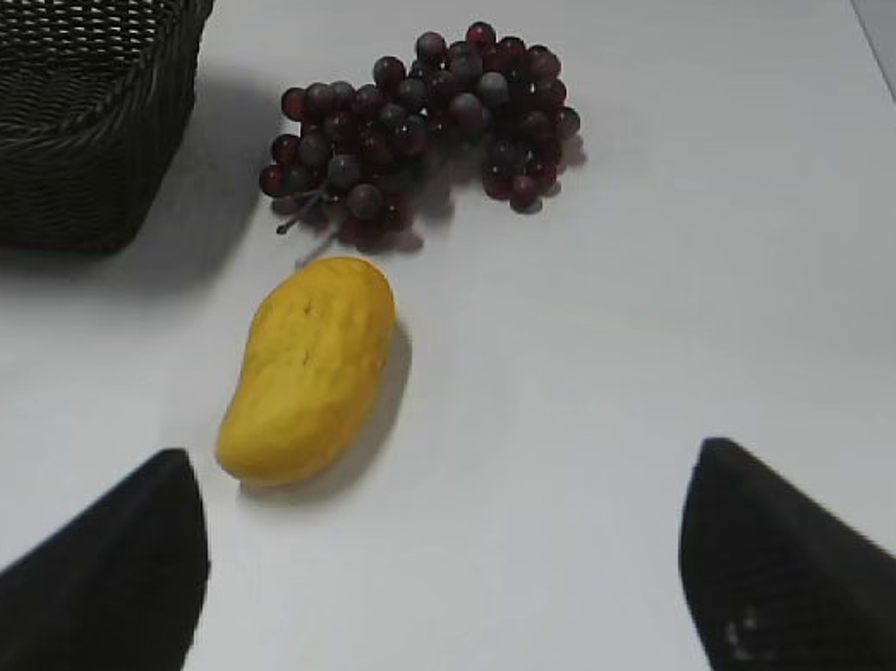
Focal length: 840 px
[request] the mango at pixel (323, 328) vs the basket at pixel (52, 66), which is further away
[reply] the basket
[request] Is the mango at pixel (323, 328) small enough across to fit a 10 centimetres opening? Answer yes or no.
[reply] yes
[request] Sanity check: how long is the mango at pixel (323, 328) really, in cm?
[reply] approximately 10.9 centimetres
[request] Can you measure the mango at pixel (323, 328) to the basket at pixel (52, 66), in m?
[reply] approximately 0.288 metres
